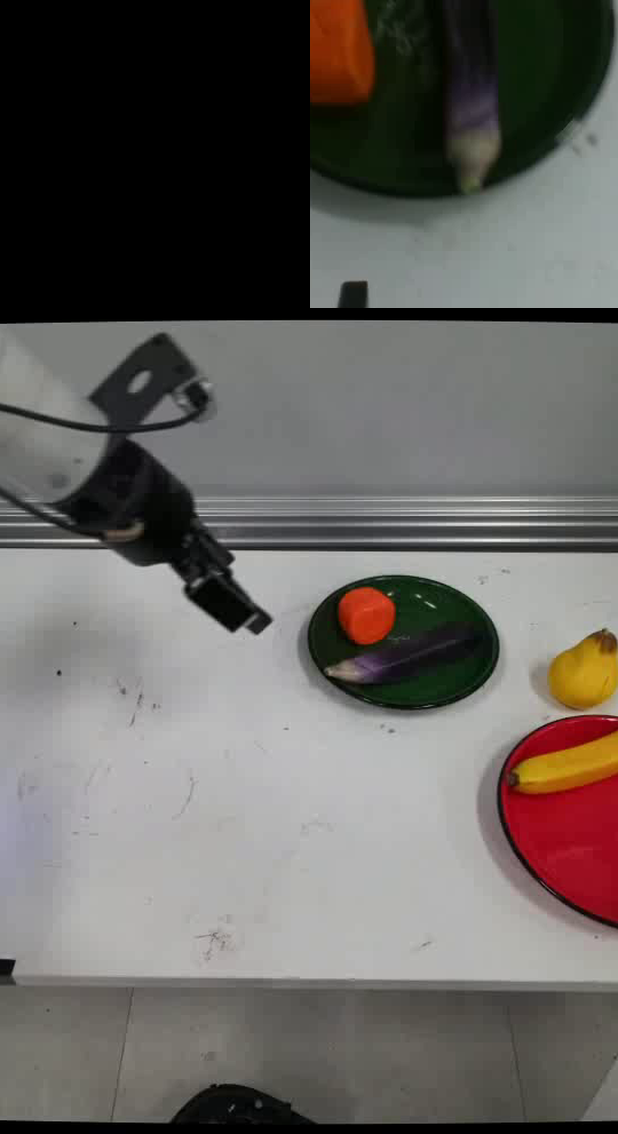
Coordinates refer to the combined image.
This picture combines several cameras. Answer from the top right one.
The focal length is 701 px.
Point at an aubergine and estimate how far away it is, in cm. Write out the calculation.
Location: (460, 38)
Opposite edges: (444, 45), (493, 41)
Size in the image = sqrt((493 - 444)^2 + (45 - 41)^2) = 49 px
Physical size: about 2.7 cm
Depth = focal length * physical size / size in the image = 701 * 2.7 / 49 = 38.6 cm
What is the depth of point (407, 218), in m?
0.39
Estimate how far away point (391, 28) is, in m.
0.42
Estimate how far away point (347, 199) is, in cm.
39.4
